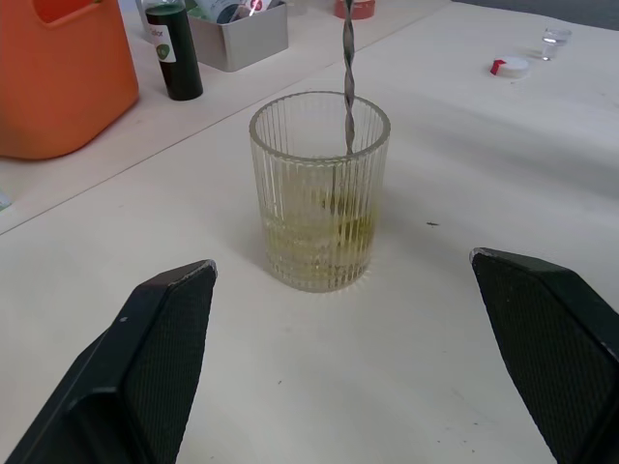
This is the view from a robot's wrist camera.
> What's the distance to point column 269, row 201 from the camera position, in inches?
7.6 in.
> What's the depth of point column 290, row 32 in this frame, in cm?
54.6 cm.
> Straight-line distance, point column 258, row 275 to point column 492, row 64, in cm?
40.3 cm.
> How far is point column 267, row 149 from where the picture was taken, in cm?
17.2 cm.
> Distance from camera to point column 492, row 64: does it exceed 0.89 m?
No.
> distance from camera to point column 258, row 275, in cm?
23.8 cm.
